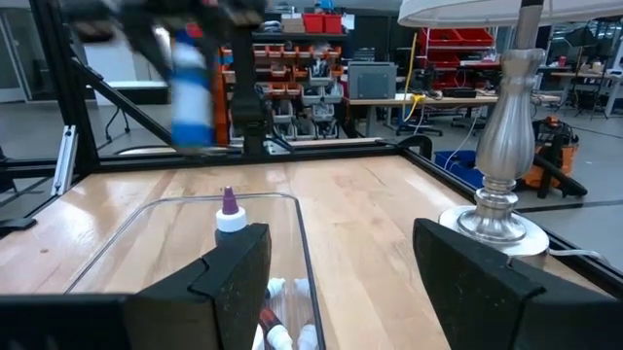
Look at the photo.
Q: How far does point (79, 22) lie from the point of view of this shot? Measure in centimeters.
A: 26.5
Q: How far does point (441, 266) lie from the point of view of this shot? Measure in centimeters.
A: 8.7
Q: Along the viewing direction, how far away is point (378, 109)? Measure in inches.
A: 106.7
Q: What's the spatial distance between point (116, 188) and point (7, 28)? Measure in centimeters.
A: 533.6
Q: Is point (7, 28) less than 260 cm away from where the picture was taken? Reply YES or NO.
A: NO.
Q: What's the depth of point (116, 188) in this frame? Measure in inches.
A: 23.0
